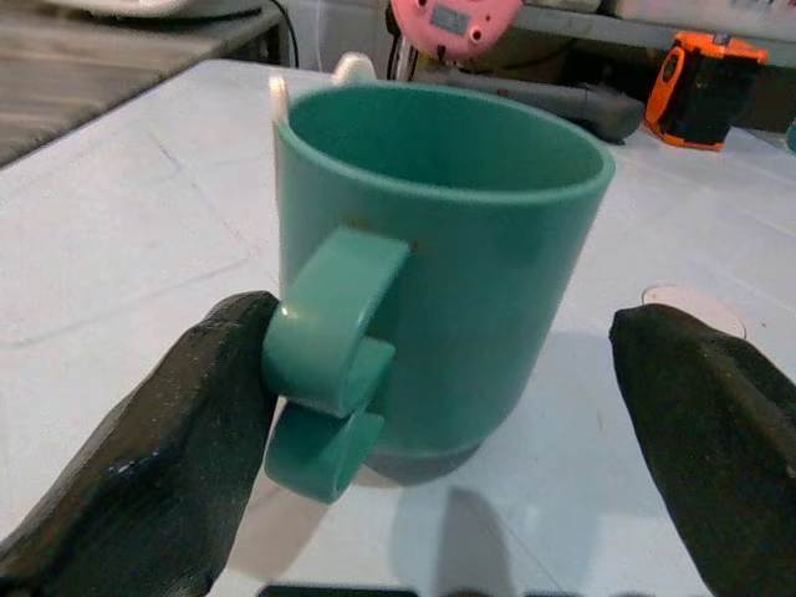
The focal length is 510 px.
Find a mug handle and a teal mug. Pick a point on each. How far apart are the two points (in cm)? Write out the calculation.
Mug handle: pixel (321, 361), depth ≈ 7.8 cm
Teal mug: pixel (438, 205), depth ≈ 8.8 cm
Gap across the image ≈ 3.2 cm
Depth gap = 8.8 − 7.8 = 1.0 cm
Distance = √(gap across the image² + depth gap²) = √(3.2² + 1.0²) = 3.4 cm
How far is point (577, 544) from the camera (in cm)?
14.5
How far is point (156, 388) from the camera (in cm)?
6.4
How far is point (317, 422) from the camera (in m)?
0.09
